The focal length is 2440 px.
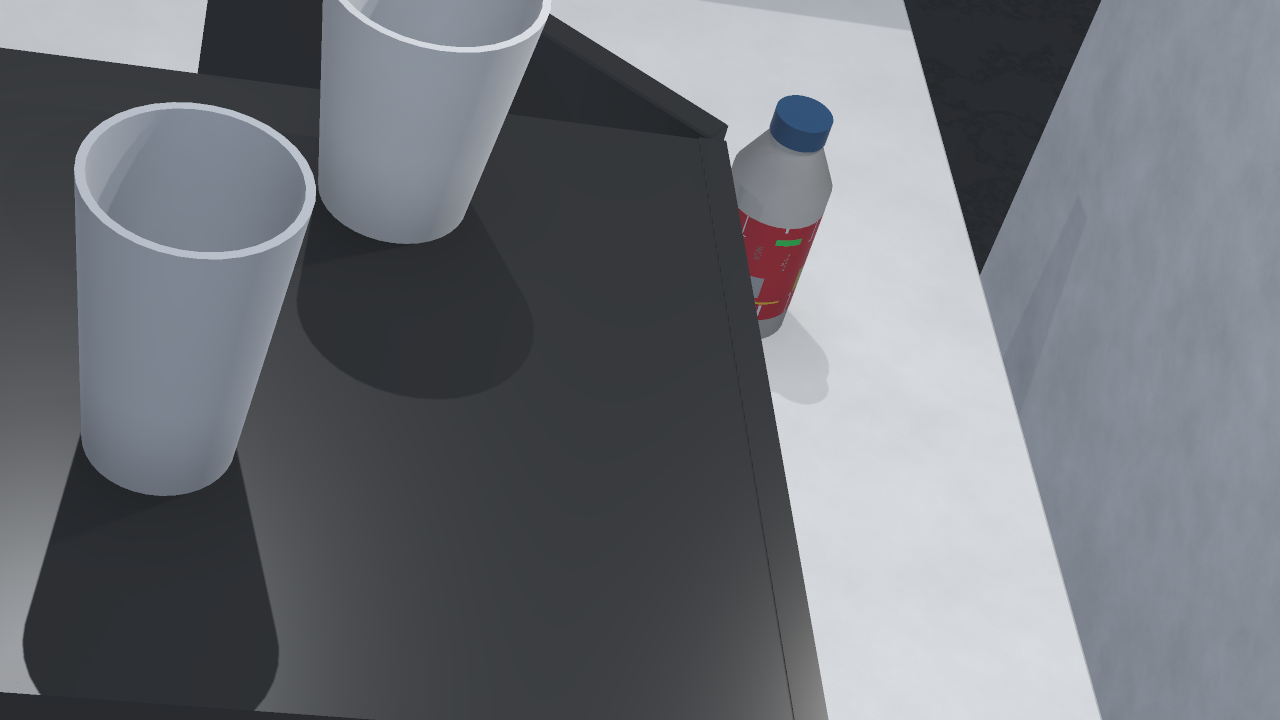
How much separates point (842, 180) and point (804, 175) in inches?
7.54

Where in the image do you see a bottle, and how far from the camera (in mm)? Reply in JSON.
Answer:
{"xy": [782, 201], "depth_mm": 1243}

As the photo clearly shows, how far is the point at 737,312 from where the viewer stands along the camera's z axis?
0.90 metres

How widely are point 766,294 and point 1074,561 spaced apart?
42.8 cm

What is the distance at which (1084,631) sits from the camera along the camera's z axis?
158.4 cm

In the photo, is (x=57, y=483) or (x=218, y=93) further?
(x=218, y=93)

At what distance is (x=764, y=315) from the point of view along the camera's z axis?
129.7 cm

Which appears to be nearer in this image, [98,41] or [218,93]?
[218,93]

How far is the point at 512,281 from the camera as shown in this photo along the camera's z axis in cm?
88.3

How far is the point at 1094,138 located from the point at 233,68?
28.73 inches

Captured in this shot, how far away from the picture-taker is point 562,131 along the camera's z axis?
3.128 ft

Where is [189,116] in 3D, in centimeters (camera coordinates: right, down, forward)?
(-13.6, -7.4, 73.8)

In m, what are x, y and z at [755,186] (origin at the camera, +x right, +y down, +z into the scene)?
(0.059, -0.088, 1.245)

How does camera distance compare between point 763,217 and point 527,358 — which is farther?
point 763,217

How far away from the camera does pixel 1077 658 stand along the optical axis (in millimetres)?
1195

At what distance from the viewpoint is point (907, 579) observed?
3.959ft

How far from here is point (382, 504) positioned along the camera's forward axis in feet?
2.59

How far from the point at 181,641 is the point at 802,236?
594 millimetres
